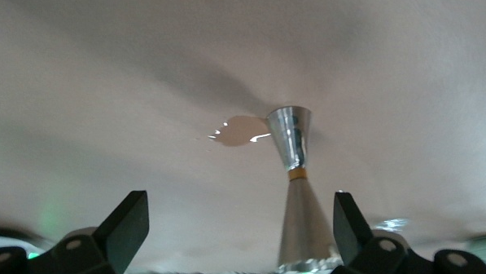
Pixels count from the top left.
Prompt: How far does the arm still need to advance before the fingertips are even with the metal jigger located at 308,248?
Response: 1.1 in ahead.

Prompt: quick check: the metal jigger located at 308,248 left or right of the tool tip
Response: That's right.

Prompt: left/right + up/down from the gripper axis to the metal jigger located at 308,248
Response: Move 1.6 in to the right and 1.5 in down.

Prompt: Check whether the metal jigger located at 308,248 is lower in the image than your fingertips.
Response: Yes.

